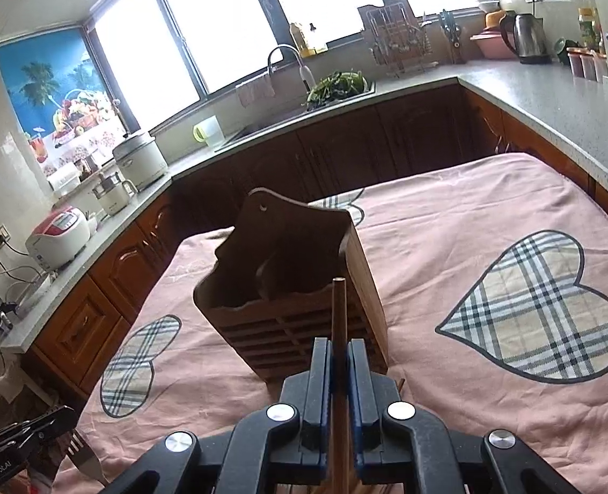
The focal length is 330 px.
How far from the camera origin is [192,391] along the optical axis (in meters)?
0.369

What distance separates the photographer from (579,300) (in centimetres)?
23.5

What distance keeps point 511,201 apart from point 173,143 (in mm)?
2181

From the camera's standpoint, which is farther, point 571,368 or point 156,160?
point 156,160

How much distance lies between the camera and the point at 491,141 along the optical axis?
0.900 meters

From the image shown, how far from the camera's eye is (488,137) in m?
0.927

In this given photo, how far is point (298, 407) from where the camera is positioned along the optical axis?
0.081 metres

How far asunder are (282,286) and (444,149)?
1.215 m

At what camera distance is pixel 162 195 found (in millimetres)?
1520

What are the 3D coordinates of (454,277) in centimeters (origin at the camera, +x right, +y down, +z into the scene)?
(17.2, 3.4, 35.2)

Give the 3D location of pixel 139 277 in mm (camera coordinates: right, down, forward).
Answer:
(-710, 120, 1291)

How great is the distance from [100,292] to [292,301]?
1136 millimetres

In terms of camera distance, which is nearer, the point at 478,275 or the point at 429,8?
the point at 478,275

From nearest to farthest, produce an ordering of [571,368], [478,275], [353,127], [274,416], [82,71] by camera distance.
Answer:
1. [274,416]
2. [571,368]
3. [478,275]
4. [353,127]
5. [82,71]

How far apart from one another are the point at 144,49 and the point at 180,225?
1.468m

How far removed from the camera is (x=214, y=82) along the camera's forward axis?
1.994 meters

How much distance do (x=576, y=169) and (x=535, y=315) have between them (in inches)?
13.27

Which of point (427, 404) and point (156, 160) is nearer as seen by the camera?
point (427, 404)

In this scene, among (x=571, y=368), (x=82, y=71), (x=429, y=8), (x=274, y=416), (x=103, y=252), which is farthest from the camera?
(x=82, y=71)

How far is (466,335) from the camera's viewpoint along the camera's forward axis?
0.284m

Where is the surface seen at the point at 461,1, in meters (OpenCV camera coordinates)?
(0.865, -1.456, 1.361)

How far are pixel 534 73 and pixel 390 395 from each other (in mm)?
1211

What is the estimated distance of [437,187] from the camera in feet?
1.730
